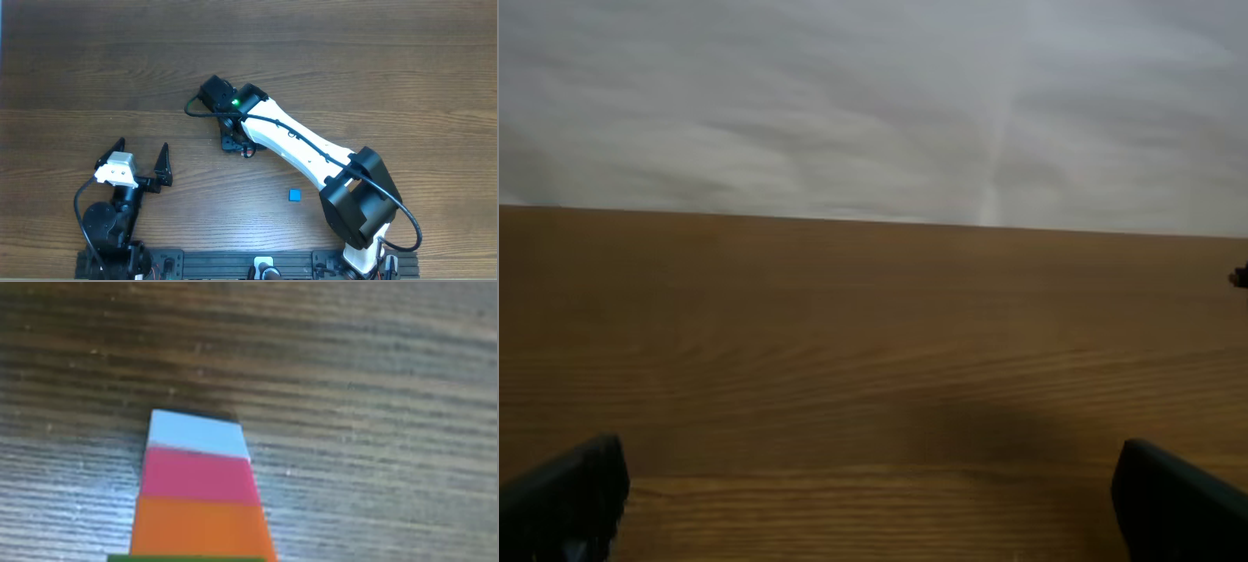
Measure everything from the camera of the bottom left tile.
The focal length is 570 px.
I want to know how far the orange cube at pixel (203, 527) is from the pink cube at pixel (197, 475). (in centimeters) 2.3cm.
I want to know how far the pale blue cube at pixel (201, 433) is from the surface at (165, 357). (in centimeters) 2.4cm.
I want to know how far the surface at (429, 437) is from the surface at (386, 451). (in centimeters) 1.3cm.
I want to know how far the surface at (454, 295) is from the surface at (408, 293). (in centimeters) 1.2cm.
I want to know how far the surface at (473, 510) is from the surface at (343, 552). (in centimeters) 4.2cm.
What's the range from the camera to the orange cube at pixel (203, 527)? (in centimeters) 10.4cm.
